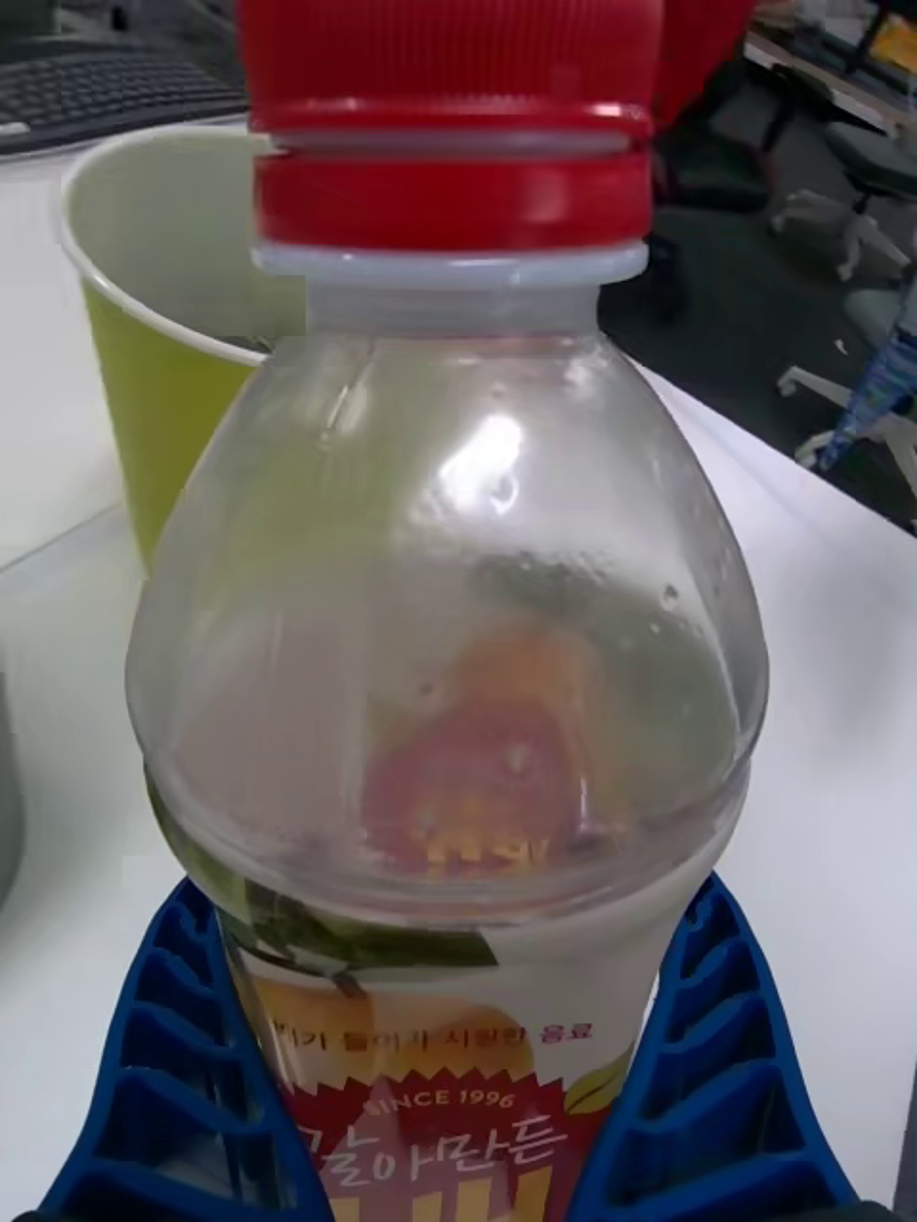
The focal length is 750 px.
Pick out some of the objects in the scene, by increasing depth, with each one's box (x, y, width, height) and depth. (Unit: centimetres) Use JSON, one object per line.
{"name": "green paper cup", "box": [61, 126, 245, 437], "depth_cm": 38.5}
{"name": "black keyboard", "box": [0, 38, 246, 119], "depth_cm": 77.9}
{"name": "office chair", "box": [646, 48, 126, 275], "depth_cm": 223.3}
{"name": "office chair", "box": [762, 0, 155, 281], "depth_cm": 313.5}

